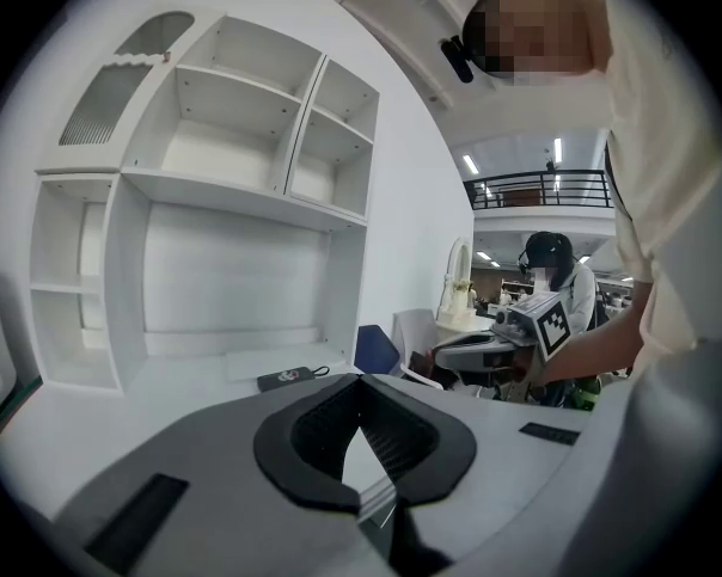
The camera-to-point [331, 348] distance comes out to 75 centimetres.
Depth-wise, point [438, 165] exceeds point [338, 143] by 78 centimetres.
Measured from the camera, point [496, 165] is 341 centimetres away.
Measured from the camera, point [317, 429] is 7 centimetres away.
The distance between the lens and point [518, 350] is 18 centimetres.
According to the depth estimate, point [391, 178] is 99 centimetres from the camera.
